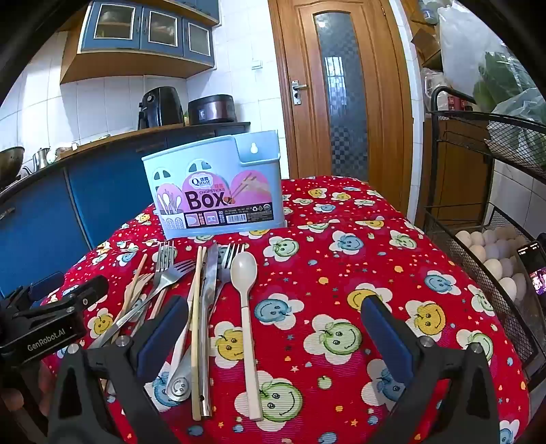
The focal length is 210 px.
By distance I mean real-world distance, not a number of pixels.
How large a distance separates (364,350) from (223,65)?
70.21 inches

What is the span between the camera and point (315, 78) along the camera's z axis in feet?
3.464

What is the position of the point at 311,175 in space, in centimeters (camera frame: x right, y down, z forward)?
(26.2, -43.5, 141.4)

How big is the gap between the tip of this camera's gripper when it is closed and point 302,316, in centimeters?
3.6

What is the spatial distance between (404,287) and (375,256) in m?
0.052

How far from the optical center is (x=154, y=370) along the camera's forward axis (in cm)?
6.2

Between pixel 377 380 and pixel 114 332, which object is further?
pixel 114 332

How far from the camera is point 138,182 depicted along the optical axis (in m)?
0.649

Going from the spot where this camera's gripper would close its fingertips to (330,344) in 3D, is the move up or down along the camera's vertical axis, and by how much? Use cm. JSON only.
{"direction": "down", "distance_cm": 3.5}

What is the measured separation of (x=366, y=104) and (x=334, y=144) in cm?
36.7

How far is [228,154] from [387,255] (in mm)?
210

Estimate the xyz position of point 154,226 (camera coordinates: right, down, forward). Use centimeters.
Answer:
(-23.4, -2.1, 36.5)

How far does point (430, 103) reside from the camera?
71.1 centimetres

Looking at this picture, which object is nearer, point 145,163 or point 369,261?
point 369,261

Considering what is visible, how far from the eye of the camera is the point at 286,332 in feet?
0.451

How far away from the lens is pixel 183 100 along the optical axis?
4.369 ft

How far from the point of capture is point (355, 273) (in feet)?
0.596

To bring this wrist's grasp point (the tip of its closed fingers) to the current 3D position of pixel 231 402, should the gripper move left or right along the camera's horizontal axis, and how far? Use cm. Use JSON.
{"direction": "left", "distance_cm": 2.7}

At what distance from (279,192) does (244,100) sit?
1.395 metres

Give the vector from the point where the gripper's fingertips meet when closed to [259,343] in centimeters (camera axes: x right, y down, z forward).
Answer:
(-1.1, 3.7, 0.4)

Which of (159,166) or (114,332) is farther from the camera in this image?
(159,166)

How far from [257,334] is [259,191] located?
170mm

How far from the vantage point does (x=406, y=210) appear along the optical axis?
1270 millimetres

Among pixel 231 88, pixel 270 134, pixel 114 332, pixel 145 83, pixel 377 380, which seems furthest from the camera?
pixel 231 88

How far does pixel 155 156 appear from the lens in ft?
0.769

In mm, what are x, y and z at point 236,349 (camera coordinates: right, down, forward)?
(-26, 78, 130)

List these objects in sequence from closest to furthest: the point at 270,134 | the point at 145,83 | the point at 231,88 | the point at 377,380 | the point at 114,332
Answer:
the point at 377,380, the point at 114,332, the point at 270,134, the point at 145,83, the point at 231,88
